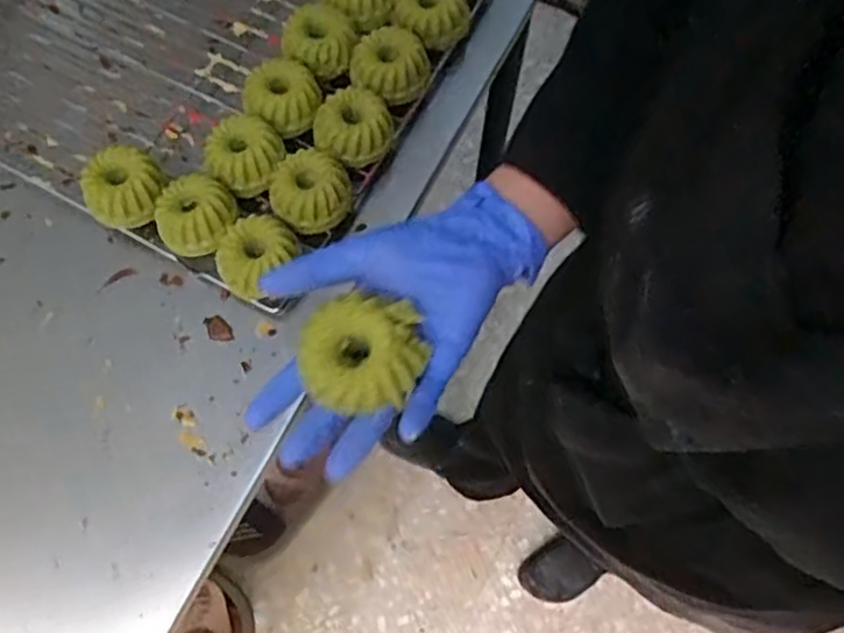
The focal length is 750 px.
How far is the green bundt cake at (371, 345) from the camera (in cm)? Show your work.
Edge pixels: (296, 352), (431, 352)
Actual size: about 7.0 cm
Size in the image = 431 - 296 = 135 px
Distance = focal length * actual size / size in the image = 750 * 7.0 / 135 = 38.9 cm
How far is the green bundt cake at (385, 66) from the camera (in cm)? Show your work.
Edge pixels: (349, 66), (431, 66)
Actual size: about 7.2 cm
Size in the image = 431 - 349 = 82 px
Distance = focal length * actual size / size in the image = 750 * 7.2 / 82 = 65.9 cm
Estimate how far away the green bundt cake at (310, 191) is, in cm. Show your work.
Edge pixels: (310, 147), (310, 235)
Actual size: about 7.3 cm
Size in the image = 235 - 147 = 88 px
Distance = focal length * actual size / size in the image = 750 * 7.3 / 88 = 62.2 cm
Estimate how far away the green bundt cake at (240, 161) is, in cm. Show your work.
Edge pixels: (208, 134), (269, 186)
Actual size: about 6.7 cm
Size in the image = sqrt((269 - 208)^2 + (186 - 134)^2) = 80 px
Distance = focal length * actual size / size in the image = 750 * 6.7 / 80 = 62.8 cm
